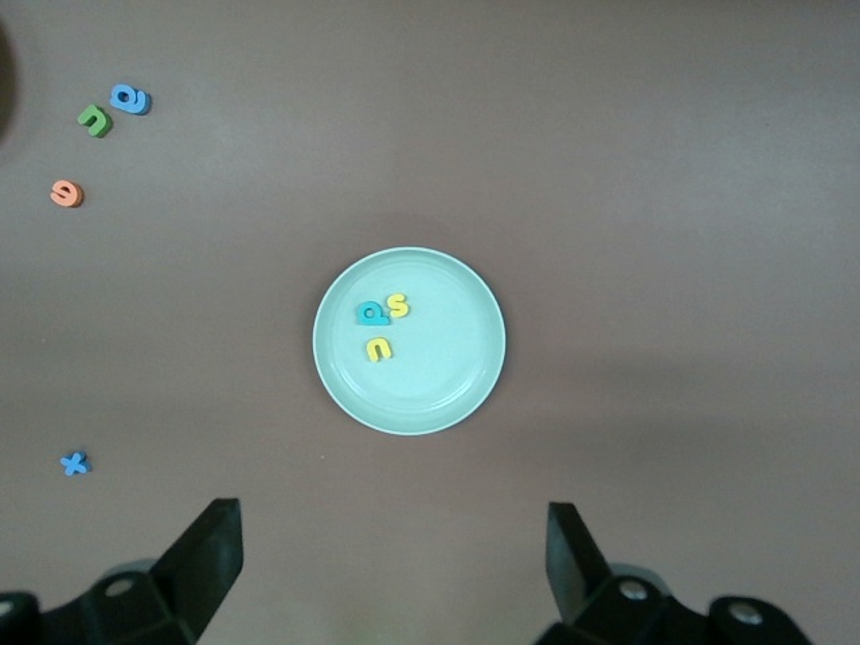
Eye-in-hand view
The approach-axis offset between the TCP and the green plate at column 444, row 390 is 39.8 cm.
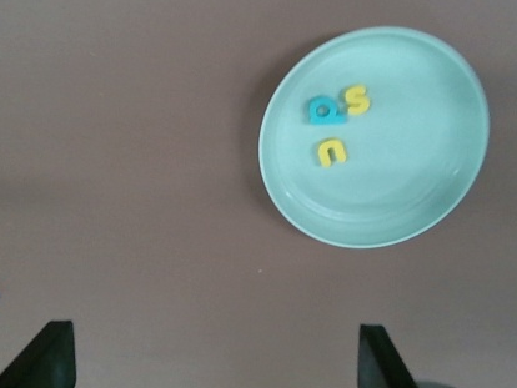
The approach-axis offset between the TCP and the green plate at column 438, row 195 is 28.1 cm.
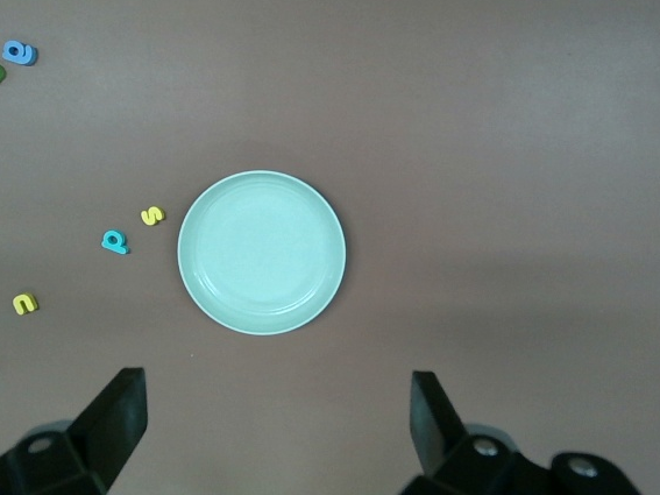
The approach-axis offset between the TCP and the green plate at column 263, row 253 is 38.9 cm.
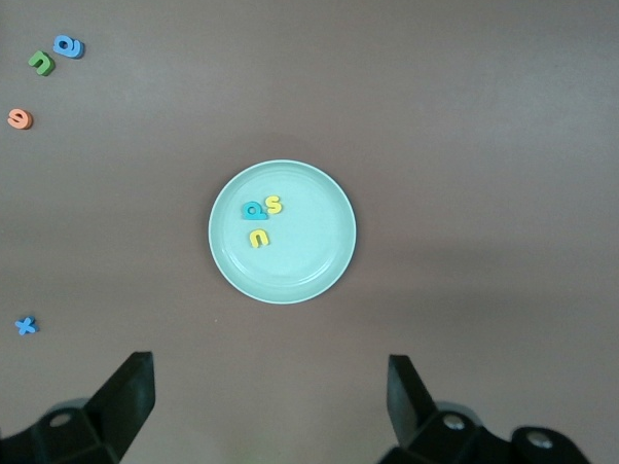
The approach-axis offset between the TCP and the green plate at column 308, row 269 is 39.8 cm.
